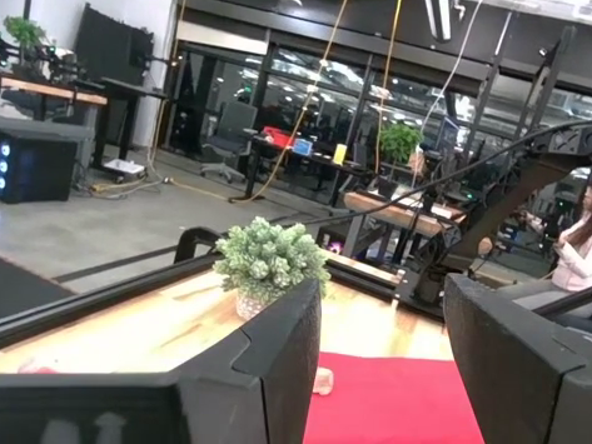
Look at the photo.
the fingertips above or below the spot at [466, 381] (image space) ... Above
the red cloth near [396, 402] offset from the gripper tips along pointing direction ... 27.4 centimetres
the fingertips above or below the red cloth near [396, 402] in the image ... Above
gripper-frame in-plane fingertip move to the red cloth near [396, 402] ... Right by 5.0 centimetres; down by 30.0 centimetres
